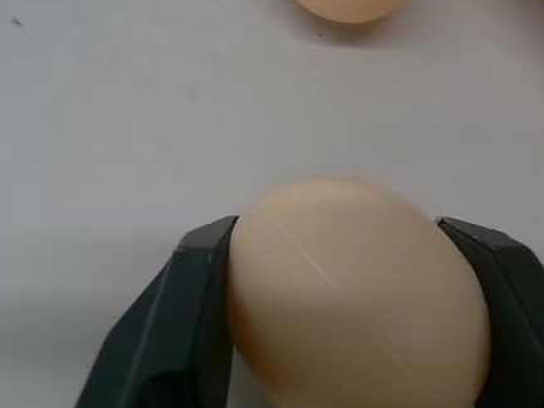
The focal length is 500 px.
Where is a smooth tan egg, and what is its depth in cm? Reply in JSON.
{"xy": [357, 304], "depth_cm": 7.1}
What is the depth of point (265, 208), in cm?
8.1
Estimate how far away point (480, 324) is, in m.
0.07
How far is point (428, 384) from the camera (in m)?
0.07
